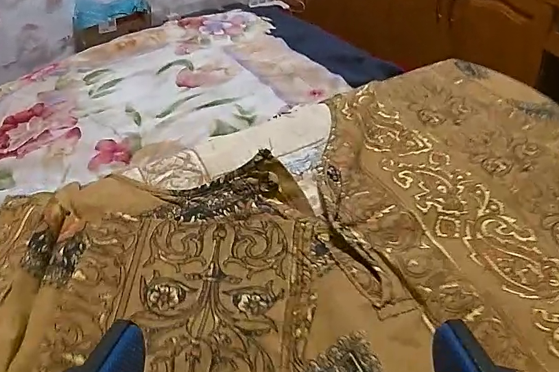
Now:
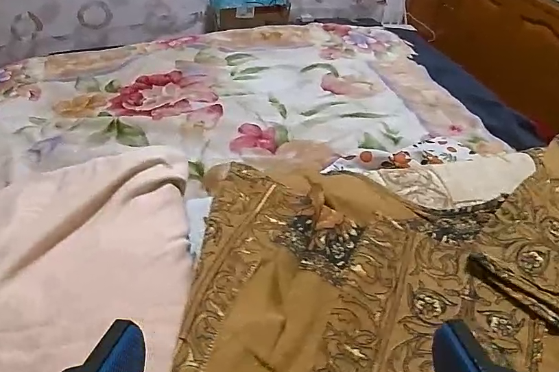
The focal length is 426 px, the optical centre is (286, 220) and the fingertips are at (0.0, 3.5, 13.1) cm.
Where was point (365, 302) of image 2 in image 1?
[86, 306]
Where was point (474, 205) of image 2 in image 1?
[227, 174]
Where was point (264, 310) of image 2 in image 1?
[6, 332]
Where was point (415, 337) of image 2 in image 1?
[148, 333]
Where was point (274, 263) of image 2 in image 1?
[15, 286]
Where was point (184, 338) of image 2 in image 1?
out of view
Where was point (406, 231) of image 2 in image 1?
[141, 221]
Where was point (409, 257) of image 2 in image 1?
[142, 248]
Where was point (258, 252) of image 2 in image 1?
[10, 277]
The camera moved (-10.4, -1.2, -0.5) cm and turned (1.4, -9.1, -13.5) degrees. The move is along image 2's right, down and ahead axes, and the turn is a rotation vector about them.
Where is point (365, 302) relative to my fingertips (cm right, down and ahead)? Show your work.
In image 1: (86, 306)
Lens distortion: too large to triangulate
Estimated depth ≈ 19.4 cm
Right of the camera = (x - centre x) × depth / focal length = (365 - 286) × 19.4 / 426 = 3.6 cm
Down from the camera = (y - centre y) × depth / focal length = (302 - 220) × 19.4 / 426 = 3.7 cm
From the fingertips = (right, down, depth) - fingertips = (3.6, 3.7, 19.4) - (0.0, 3.5, 13.1) = (3.6, 0.2, 6.3) cm
Between the fingers? no
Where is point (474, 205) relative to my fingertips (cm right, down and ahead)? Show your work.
In image 1: (227, 174)
Lens distortion: too large to triangulate
Estimated depth ≈ 25.3 cm
Right of the camera ≈ 12.0 cm
Down from the camera ≈ -1.0 cm
From the fingertips = (right, down, depth) - fingertips = (12.0, -1.0, 25.3) - (0.0, 3.5, 13.1) = (12.0, -4.5, 12.2) cm
Between the fingers? no
